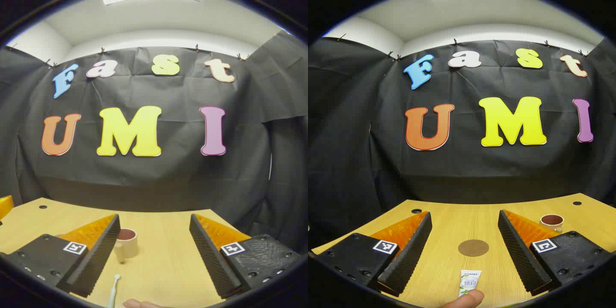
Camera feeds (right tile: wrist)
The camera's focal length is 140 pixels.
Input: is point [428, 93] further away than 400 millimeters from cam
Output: yes
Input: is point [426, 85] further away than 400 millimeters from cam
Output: yes
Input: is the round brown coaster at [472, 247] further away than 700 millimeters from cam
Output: no
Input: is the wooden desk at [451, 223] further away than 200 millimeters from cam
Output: yes
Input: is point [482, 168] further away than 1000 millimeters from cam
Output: no
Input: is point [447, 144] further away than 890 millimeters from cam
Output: no
